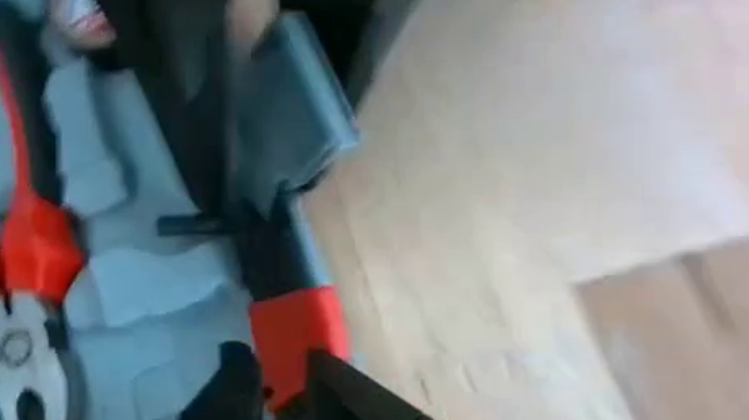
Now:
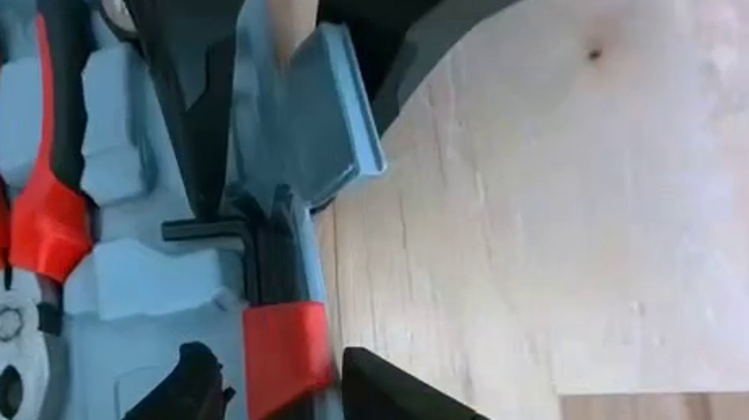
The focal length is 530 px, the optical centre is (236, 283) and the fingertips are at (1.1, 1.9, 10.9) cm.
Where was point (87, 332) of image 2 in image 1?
[95, 341]
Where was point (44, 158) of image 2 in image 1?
[24, 183]
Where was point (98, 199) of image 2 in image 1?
[84, 213]
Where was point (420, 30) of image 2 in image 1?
out of view
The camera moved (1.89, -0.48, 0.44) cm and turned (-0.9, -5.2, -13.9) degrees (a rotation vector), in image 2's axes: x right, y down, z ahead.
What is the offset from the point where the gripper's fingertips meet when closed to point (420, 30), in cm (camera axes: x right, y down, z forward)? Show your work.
In image 1: out of view, so can't triangulate
Depth ≈ 11.5 cm
Right of the camera ≈ 4.1 cm
Down from the camera ≈ -5.6 cm
Offset = (right, down, depth) − fingertips = (4.1, -5.6, 11.5) − (1.1, 1.9, 10.9) = (3.0, -7.5, 0.6) cm
Between the fingers? no
